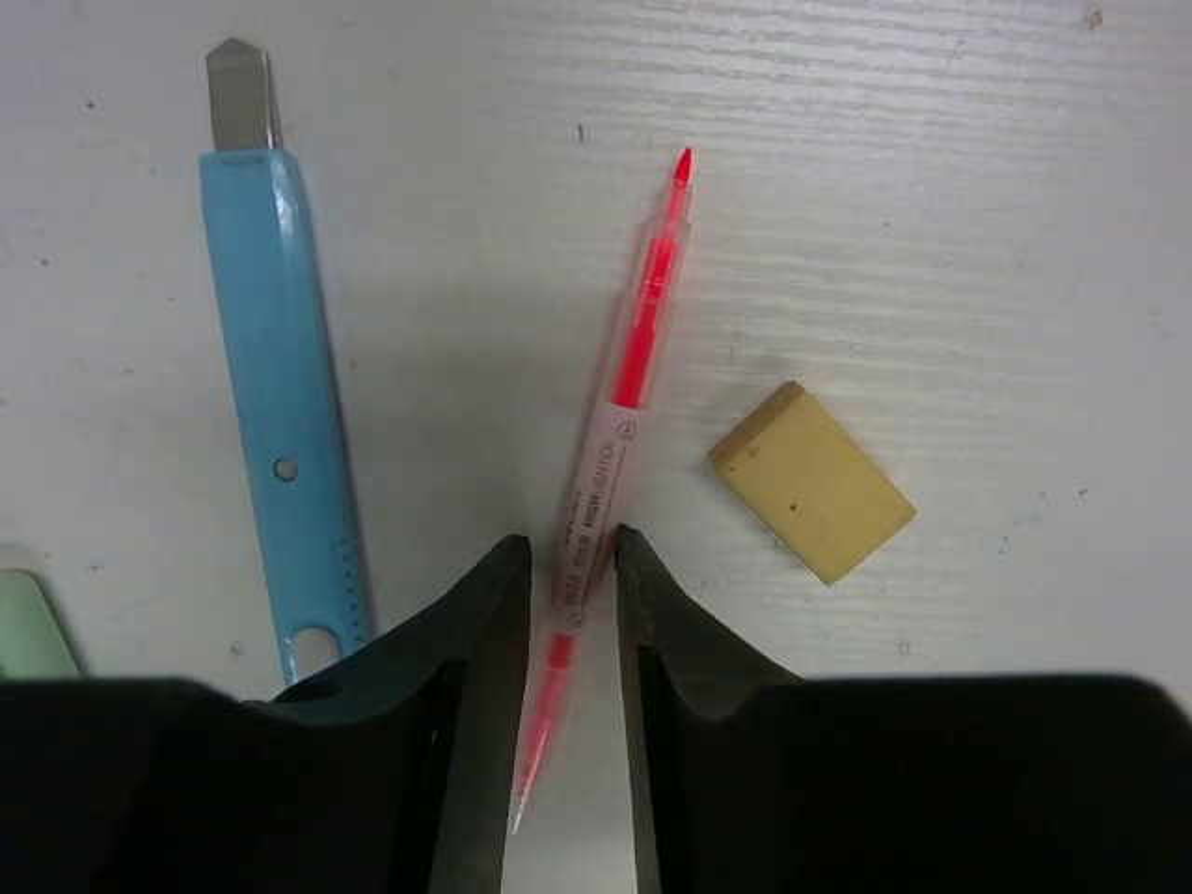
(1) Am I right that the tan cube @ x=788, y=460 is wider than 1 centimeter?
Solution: Yep
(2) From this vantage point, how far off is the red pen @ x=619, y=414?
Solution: 14.2 centimeters
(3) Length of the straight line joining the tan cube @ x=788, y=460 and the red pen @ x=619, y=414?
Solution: 3.3 centimeters
